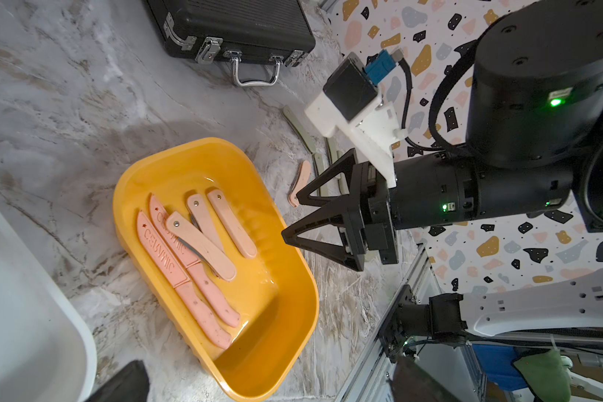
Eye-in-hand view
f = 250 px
**Question:** Depth estimate for the yellow tub, please.
**Answer:** 0.351 m

**Question:** Depth estimate for the black briefcase, please.
**Answer:** 0.333 m

**Question:** Please tell me how long the yellow tub is.
**Answer:** 0.241 m

